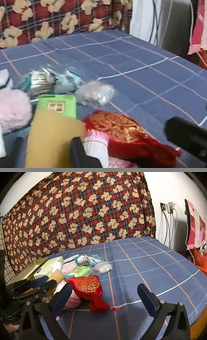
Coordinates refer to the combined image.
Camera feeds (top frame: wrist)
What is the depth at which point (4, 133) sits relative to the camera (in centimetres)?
18.7

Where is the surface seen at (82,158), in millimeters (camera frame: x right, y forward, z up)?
(-10, 92, -40)

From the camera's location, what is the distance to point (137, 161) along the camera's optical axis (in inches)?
7.14

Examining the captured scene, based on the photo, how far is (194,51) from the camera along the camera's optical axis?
0.864m

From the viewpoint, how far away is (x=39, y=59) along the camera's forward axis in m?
0.399

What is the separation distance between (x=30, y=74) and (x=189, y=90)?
30.5 centimetres

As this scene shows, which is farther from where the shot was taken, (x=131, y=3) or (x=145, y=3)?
(x=145, y=3)

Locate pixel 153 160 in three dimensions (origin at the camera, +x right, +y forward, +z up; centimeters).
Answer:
(5.5, 17.0, -7.5)

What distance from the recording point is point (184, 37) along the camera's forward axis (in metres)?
1.005

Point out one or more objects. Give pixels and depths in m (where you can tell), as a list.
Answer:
- green packet [57,103]: 0.214 m
- mustard-yellow sponge [49,155]: 0.105 m
- pink fluffy puff [14,111]: 0.187 m
- pink-and-white towel [111,161]

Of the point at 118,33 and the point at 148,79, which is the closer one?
the point at 148,79

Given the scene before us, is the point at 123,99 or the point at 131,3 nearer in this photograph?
the point at 123,99

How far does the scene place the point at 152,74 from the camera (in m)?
0.385

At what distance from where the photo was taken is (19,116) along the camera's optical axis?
0.186 metres

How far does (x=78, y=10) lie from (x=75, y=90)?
398 millimetres

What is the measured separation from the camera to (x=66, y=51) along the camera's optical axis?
0.457 meters

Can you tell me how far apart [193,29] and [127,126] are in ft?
2.527

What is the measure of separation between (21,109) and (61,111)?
48mm
